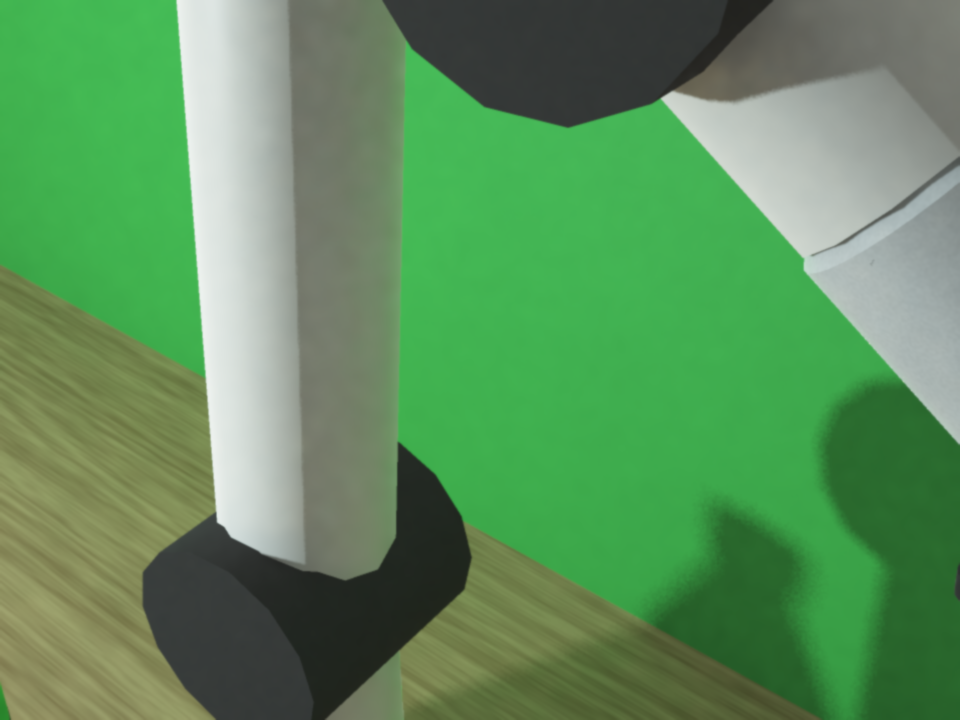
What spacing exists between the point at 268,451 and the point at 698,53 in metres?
0.225

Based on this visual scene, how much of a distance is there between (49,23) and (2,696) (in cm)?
50.7

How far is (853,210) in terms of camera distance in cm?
22.2

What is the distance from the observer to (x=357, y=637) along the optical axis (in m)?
0.428

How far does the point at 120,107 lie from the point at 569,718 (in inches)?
18.49

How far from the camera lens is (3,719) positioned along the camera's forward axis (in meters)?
0.516

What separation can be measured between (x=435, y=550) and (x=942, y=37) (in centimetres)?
28.1

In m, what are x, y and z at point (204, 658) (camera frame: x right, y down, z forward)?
(-0.089, 0.096, 0.444)

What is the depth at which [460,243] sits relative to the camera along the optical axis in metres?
0.703

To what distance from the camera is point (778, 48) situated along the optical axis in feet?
0.703

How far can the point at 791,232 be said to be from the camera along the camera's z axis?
0.237 m

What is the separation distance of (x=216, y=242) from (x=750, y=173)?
0.571 feet

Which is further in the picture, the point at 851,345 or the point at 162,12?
the point at 162,12

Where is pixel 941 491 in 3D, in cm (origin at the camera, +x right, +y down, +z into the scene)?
(18.9, 5.4, 56.6)

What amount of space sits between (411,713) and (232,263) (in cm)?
37.2

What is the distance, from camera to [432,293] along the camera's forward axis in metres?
0.735

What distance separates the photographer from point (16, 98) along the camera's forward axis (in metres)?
0.951

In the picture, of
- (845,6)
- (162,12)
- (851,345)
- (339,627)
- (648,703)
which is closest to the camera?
(845,6)

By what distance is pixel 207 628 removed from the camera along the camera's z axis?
0.434m

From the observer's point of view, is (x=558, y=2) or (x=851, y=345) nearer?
(x=558, y=2)

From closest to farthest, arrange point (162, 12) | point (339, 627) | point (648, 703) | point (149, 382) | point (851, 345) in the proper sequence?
point (339, 627) < point (851, 345) < point (648, 703) < point (162, 12) < point (149, 382)

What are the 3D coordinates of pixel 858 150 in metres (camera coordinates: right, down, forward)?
(0.059, -0.033, 0.216)
